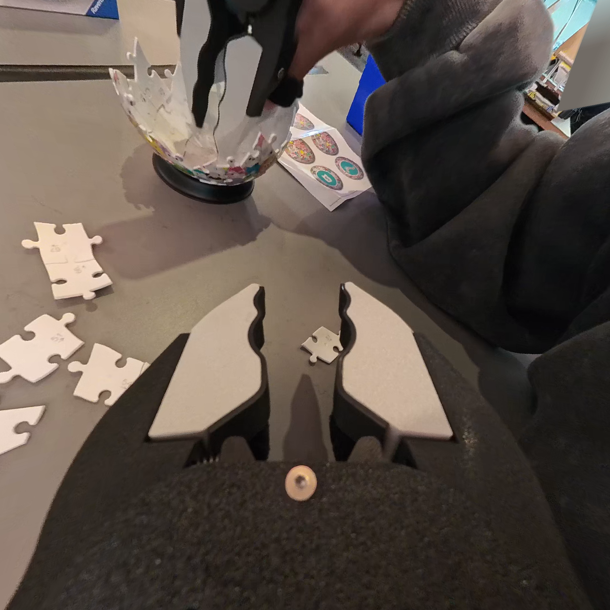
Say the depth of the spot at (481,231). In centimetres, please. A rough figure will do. 23 centimetres
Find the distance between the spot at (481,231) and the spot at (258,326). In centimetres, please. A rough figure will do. 23 centimetres
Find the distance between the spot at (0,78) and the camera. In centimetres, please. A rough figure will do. 21 centimetres
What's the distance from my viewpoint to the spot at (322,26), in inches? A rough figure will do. 7 inches
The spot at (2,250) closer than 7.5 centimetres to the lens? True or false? false
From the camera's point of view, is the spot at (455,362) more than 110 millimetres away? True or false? true
